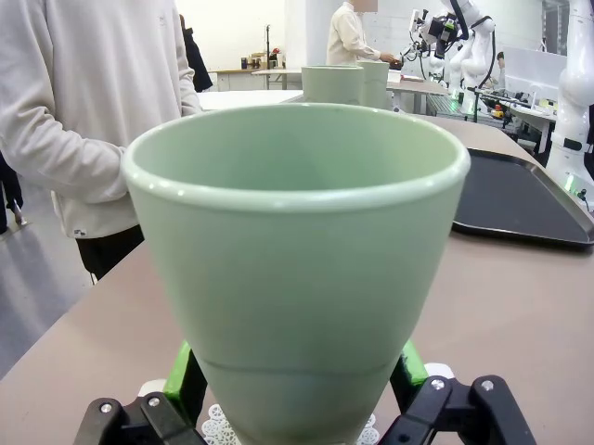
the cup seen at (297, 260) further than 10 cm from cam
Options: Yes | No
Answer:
No
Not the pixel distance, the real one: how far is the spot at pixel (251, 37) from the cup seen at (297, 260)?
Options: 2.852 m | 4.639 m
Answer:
4.639 m
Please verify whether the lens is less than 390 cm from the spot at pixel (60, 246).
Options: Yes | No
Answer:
Yes
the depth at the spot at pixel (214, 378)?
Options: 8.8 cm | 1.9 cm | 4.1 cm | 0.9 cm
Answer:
8.8 cm
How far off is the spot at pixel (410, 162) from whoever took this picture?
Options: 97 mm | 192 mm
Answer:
97 mm
